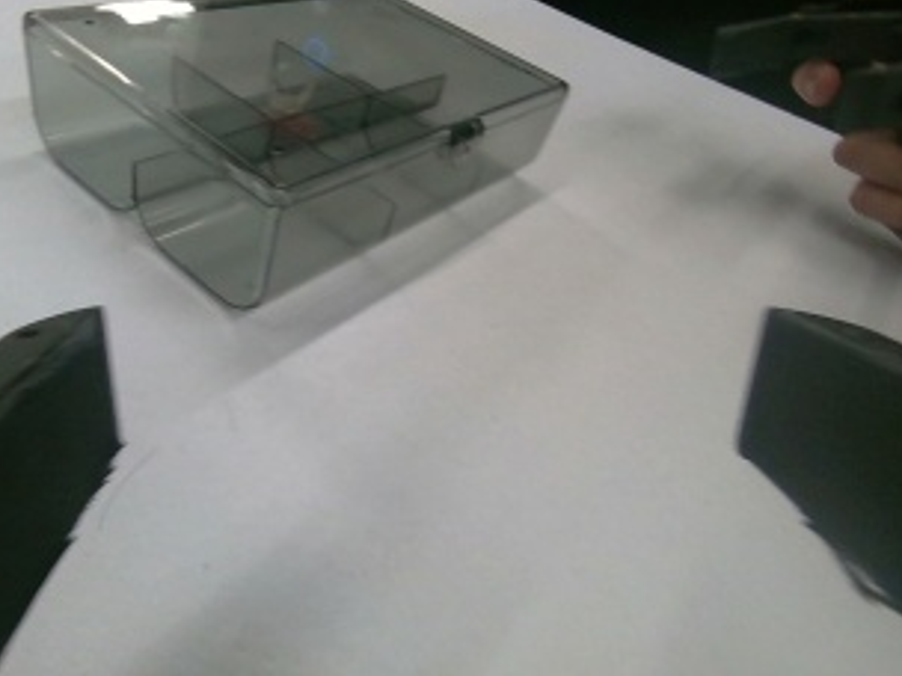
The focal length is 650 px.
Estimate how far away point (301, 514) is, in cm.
15.8
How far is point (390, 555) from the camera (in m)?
0.15
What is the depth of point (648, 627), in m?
0.16
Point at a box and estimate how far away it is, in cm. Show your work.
Position in the image: (330, 120)
Opposite edges: (61, 164), (549, 126)
Apparent span = √((549 - 61)² + (164 - 126)²) = 489 px
Actual span ≈ 20.0 cm
Depth = focal length · actual span / apparent span = 650 · 20.0 / 489 = 26.6 cm
